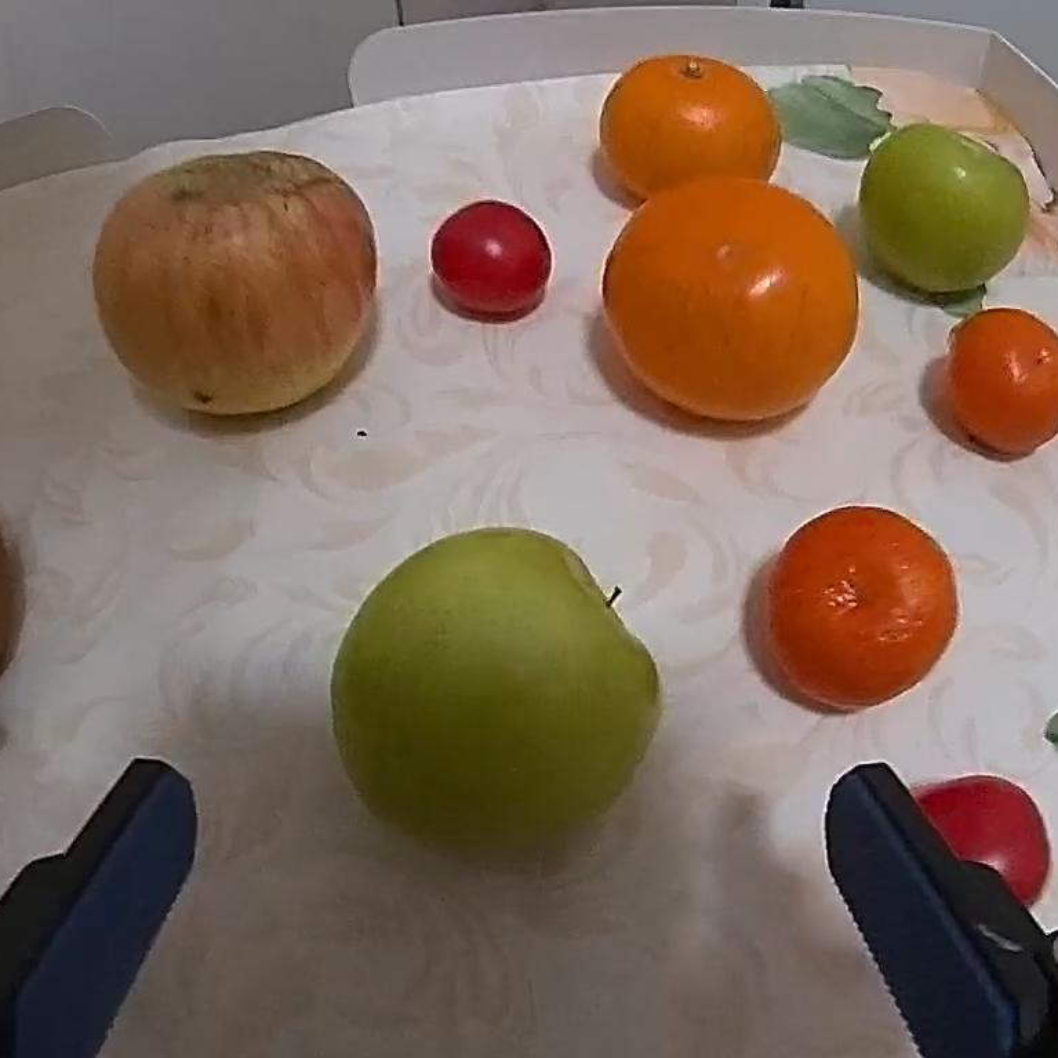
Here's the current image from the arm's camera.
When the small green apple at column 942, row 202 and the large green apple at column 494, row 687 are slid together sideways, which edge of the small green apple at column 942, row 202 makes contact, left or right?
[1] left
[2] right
[1] left

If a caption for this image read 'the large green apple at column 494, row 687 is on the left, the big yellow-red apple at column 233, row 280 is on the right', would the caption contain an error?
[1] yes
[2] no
[1] yes

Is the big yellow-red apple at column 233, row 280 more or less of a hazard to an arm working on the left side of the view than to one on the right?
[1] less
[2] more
[2] more

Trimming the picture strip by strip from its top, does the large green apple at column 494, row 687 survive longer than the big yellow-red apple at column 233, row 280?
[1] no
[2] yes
[2] yes

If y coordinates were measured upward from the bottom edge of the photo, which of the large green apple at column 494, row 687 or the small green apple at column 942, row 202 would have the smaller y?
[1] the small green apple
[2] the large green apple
[2] the large green apple

